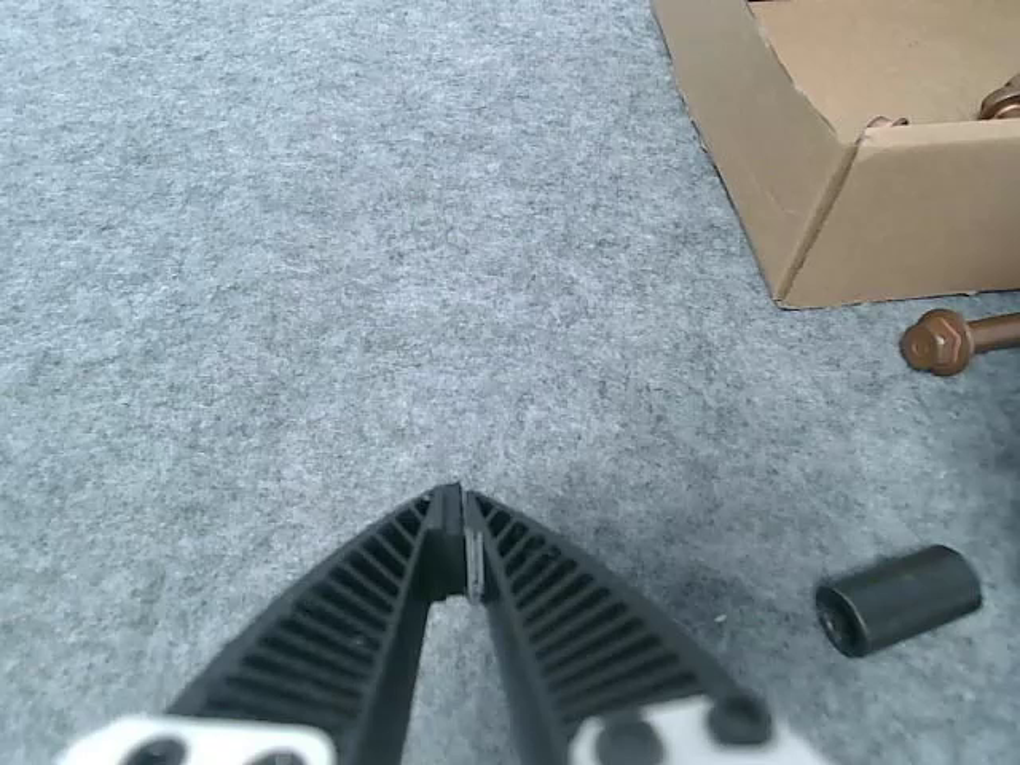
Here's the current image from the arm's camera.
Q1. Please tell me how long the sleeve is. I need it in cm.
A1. 3.8cm.

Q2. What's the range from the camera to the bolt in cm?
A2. 21.5cm.

